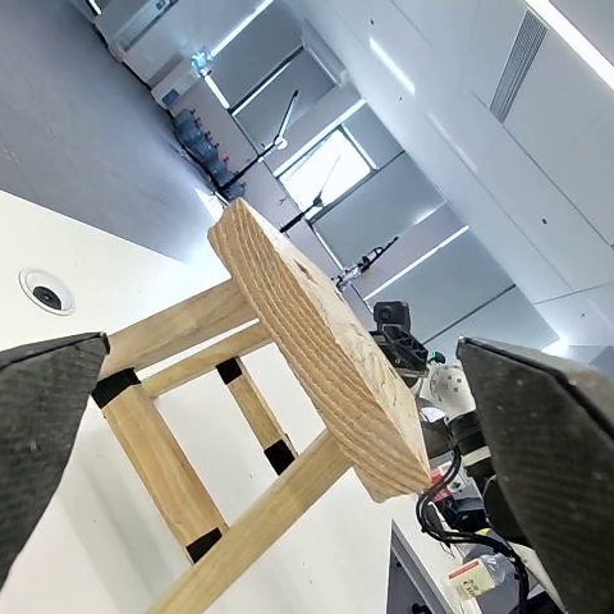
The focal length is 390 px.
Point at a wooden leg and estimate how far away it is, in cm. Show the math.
Pixel: (321, 466)
Endpoints: (238, 521), (266, 549)
Size in pixels = √((266 − 238)² + (549 − 521)²) = 40 px
Actual size ≈ 2.0 cm
Depth = focal length × actual size ÷ size in pixels = 390 × 2.0 ÷ 40 = 19.5 cm
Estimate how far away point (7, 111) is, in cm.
196.9
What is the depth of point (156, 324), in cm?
21.9
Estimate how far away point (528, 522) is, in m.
0.078
